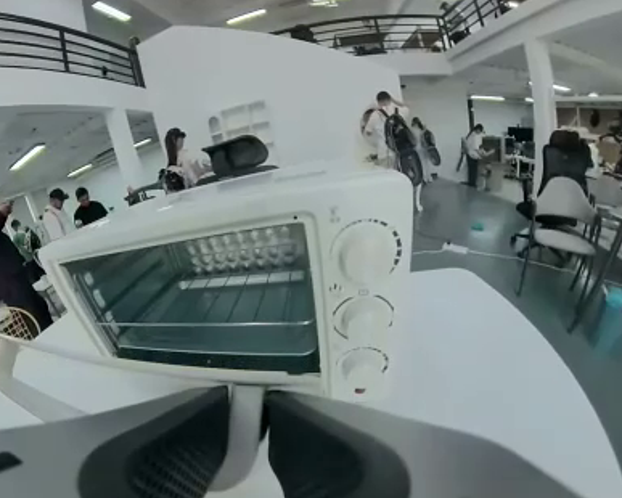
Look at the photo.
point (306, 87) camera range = 3.41 m.
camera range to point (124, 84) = 2.70 m.
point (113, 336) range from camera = 0.28 m.
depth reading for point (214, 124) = 3.43 m.
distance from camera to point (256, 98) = 3.38 m.
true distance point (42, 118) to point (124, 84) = 1.39 m.
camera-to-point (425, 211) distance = 3.81 m.
